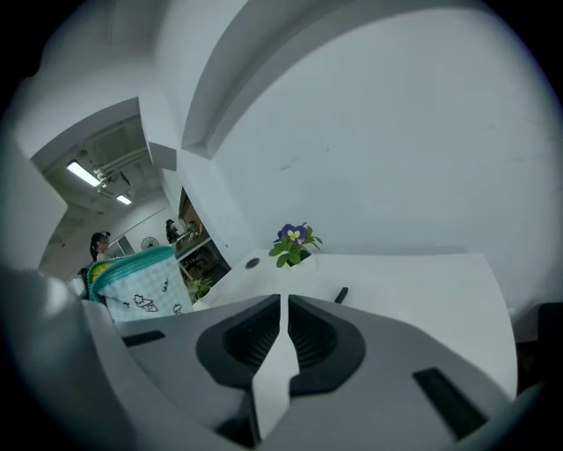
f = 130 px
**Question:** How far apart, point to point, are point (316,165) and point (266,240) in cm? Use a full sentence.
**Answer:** Taking depth into account, point (316,165) and point (266,240) are 59.6 centimeters apart.

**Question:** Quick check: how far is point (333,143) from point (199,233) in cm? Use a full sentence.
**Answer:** Measured in 3D, the distance from point (333,143) to point (199,233) is 239.4 centimeters.

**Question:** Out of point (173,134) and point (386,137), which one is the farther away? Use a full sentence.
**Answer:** Of point (173,134) and point (386,137), the one sitting further away is point (173,134).

